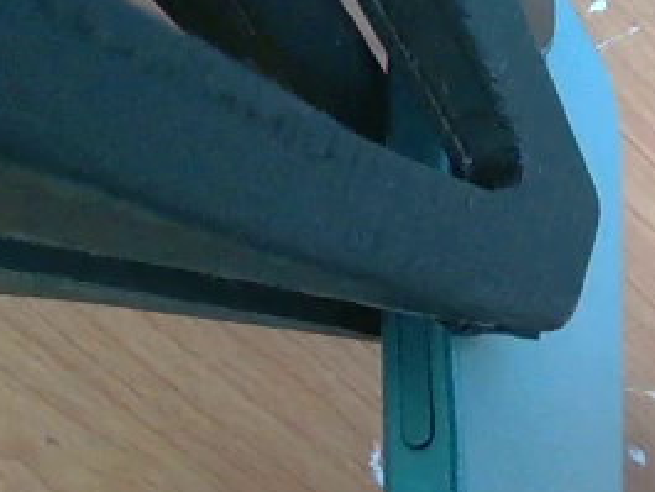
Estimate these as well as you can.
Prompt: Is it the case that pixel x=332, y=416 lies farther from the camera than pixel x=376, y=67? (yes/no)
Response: yes

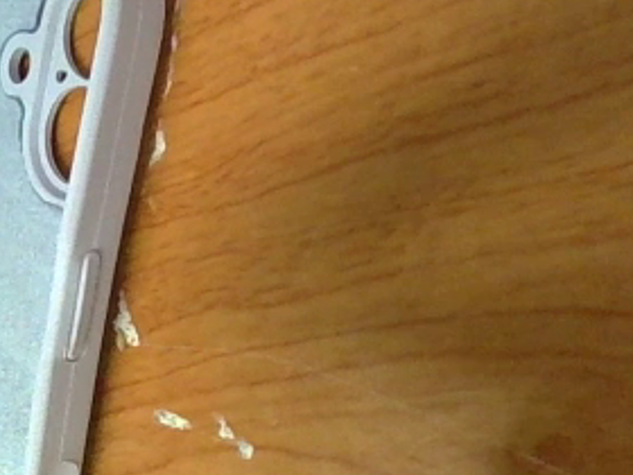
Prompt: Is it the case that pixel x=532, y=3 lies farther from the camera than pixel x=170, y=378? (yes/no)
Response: no

